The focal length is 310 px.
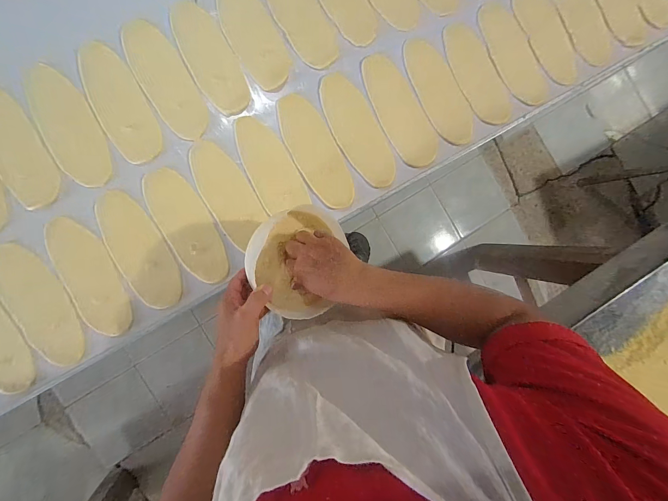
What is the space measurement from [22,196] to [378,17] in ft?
2.475

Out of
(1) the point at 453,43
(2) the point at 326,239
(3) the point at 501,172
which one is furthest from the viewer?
(3) the point at 501,172

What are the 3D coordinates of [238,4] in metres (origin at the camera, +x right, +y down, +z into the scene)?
(-0.178, -0.462, 0.582)

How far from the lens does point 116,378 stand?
1.372m

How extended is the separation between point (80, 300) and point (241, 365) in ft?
1.173

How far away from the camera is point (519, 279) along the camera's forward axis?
1.326m

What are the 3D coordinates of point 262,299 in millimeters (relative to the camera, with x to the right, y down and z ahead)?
(-96, 66, 417)

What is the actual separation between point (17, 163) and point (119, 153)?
6.90 inches

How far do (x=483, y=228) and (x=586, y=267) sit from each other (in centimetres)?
49.5

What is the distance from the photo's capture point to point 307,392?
0.961 ft

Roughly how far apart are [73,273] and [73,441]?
50.74 inches

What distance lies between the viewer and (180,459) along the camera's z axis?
387 mm

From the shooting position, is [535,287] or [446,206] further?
[446,206]

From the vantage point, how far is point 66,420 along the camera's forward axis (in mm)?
1323

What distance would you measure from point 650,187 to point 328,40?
1991 millimetres

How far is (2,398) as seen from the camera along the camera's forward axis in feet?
1.732

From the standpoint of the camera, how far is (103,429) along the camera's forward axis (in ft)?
4.483

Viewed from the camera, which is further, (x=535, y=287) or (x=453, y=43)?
(x=535, y=287)

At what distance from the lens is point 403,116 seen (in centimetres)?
63.3

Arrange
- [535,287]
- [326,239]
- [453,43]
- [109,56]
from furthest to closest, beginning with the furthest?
[535,287]
[453,43]
[109,56]
[326,239]

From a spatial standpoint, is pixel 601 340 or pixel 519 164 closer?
pixel 601 340

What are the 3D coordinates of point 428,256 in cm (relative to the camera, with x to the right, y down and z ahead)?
(47.3, 3.1, 155.1)

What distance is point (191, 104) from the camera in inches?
22.51
